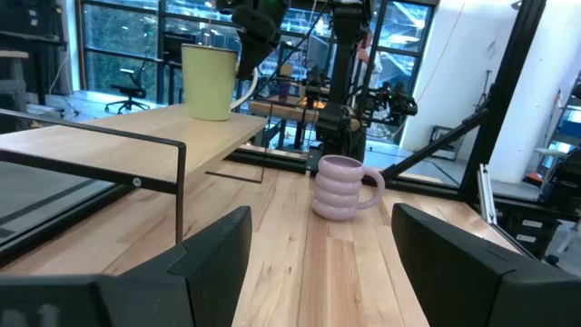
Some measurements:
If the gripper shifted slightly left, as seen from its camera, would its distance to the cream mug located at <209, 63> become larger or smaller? smaller
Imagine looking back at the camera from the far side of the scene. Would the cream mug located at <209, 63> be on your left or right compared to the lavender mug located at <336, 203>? right
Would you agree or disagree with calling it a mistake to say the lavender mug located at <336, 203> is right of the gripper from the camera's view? disagree
